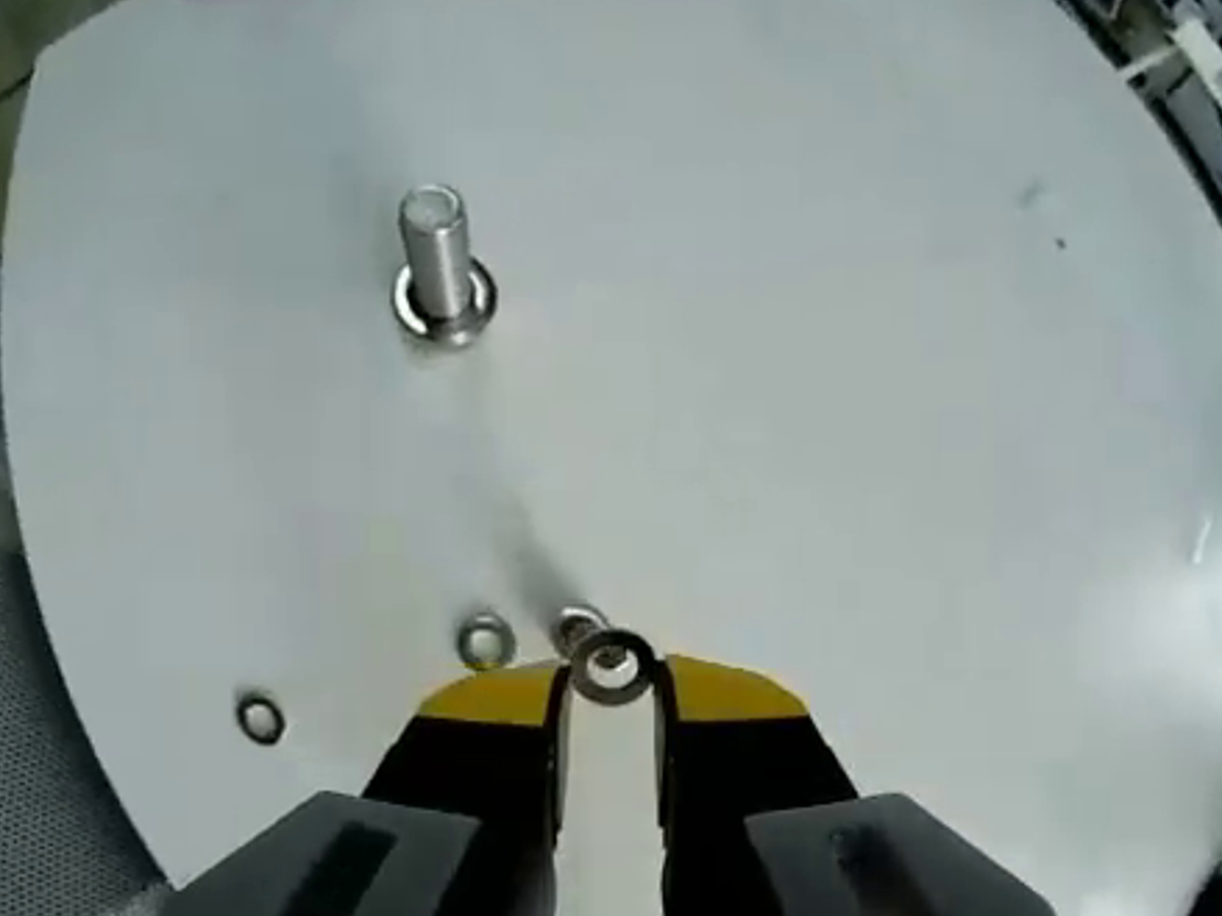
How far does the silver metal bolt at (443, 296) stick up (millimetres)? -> about 65mm
